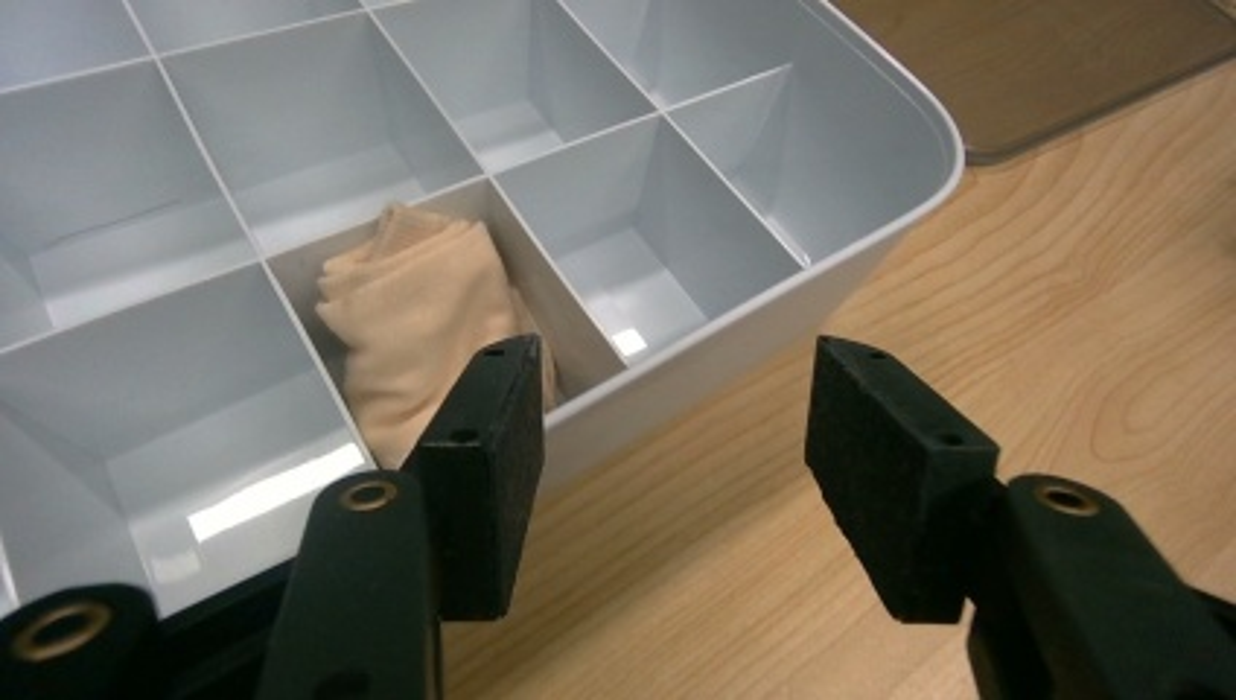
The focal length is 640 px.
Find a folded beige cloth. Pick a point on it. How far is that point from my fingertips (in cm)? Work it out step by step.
Where the fingertips would meet: at (672, 392), depth: about 11.4 cm
Folded beige cloth: at (415, 313), depth: about 16.0 cm
Forward = object depth - fingertip depth = 16.0 - 11.4 = 4.6 cm
Right of the fingertips: about -6.1 cm
Down from the fingertips: about -1.7 cm
Total distance = sqrt(forward^2 + right^2 + down^2) = sqrt(4.6^2 + (-6.1)^2 + (-1.7)^2) = 7.8 cm
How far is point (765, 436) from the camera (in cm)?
21.3
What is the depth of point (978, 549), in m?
0.071
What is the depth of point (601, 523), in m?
0.191
